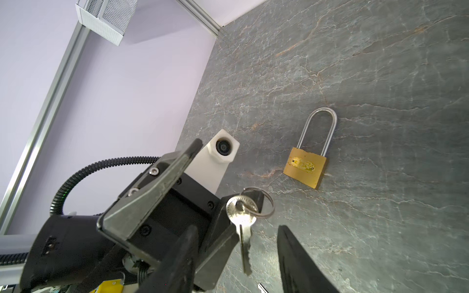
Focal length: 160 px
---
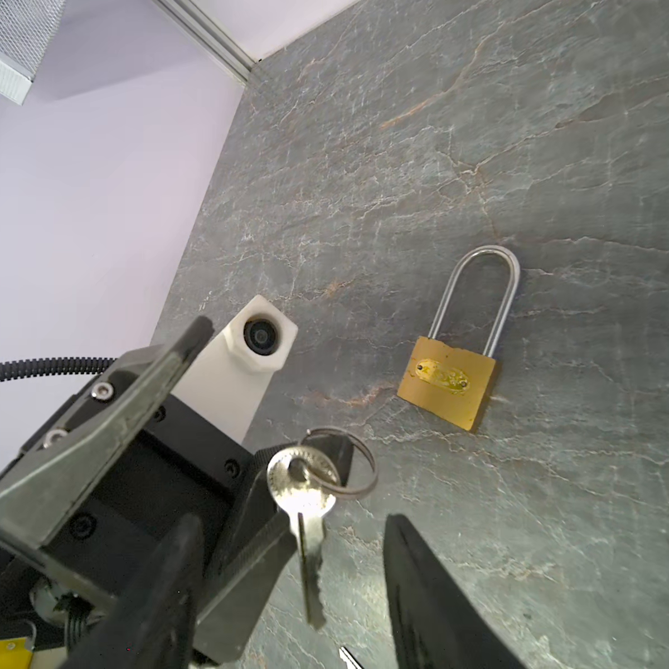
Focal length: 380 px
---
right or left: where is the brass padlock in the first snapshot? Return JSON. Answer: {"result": "right"}
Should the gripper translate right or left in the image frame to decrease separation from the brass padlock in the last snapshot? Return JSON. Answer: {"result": "right"}
